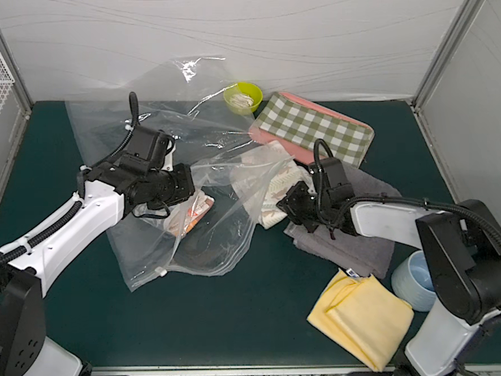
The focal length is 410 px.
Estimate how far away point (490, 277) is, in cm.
49.3
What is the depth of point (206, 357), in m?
0.803
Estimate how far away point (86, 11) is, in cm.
104.4
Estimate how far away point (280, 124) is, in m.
1.183
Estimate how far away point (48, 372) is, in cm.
57.3
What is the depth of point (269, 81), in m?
1.217
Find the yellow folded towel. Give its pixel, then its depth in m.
(365, 316), 0.840 m
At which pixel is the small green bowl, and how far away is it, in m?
(242, 97), 1.212 m
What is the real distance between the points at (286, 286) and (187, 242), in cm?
24.0
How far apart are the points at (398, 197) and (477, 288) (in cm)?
52.9
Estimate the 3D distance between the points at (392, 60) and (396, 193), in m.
0.402
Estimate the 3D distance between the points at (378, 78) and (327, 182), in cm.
57.5
